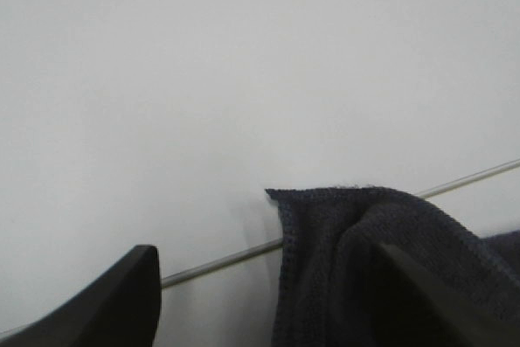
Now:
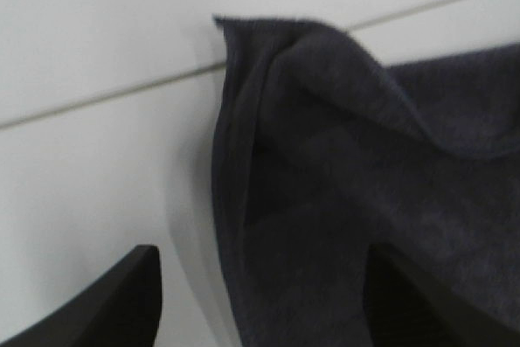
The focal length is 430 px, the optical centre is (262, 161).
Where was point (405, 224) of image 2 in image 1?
out of view
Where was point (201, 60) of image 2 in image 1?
[252, 241]
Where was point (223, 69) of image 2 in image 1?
[278, 251]
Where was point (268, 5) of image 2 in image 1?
[325, 177]
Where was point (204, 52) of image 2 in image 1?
[256, 233]
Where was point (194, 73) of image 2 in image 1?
[244, 257]
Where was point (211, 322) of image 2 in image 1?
out of view
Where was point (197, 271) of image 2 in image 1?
out of view
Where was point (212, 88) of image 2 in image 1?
[266, 276]
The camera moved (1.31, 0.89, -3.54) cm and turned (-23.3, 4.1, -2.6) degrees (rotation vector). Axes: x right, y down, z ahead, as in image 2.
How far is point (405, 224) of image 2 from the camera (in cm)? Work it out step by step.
Same point in image 1: out of view, so can't triangulate
Depth: about 20.8 cm
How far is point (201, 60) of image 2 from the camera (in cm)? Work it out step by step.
Same point in image 1: (252, 241)
Lens distortion: small
Without the rotation = (252, 241) rotated by (23.3, -4.1, 2.6) degrees = (221, 62)
Shift in x = 221 - 201 = 20 px
Pixels from centre = 221 - 262 = -41 px
Depth = (focal length * move right - pixels from centre * move ahead) / shift = (430 * 1.31 - (-41) * (-3.54)) / 20 = (563.3 - 145.14) / 20 = 418.16 / 20 = 20.9 cm
